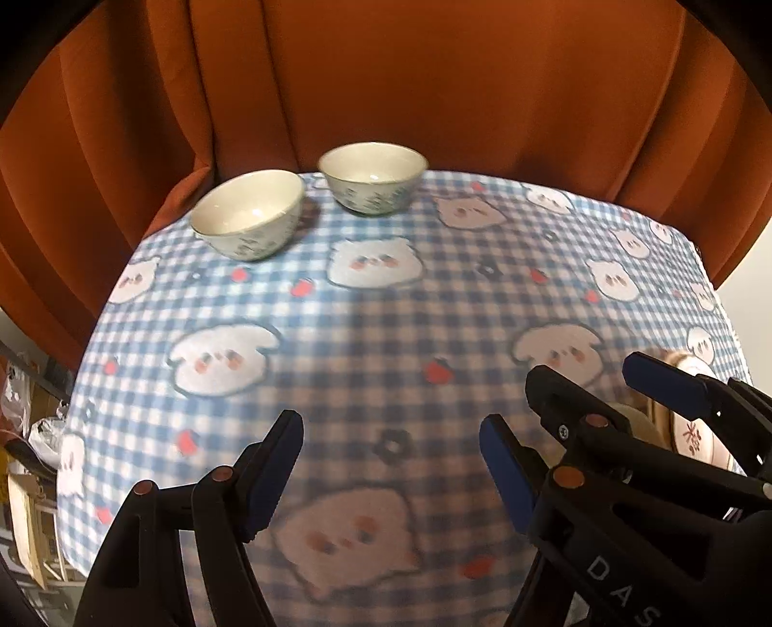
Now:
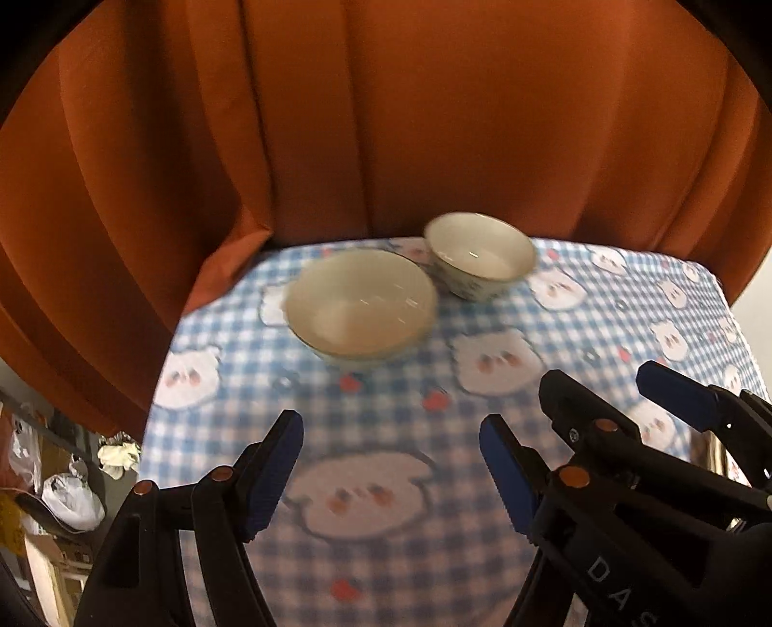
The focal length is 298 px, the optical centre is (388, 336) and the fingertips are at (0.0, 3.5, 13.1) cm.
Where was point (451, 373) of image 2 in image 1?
[324, 268]
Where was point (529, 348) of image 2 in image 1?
[412, 255]
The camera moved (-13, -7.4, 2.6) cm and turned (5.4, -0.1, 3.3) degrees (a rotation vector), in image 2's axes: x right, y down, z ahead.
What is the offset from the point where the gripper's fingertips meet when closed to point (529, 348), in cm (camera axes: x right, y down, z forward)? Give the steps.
In image 1: (412, 255)
Lens distortion: too large to triangulate
Estimated depth ≈ 29.7 cm
Right of the camera ≈ 15.2 cm
Down from the camera ≈ 1.3 cm
Offset = (right, down, depth) − fingertips = (15.2, 1.3, 29.7) − (0.0, 3.5, 13.1) = (15.2, -2.2, 16.6) cm
Between the fingers? no
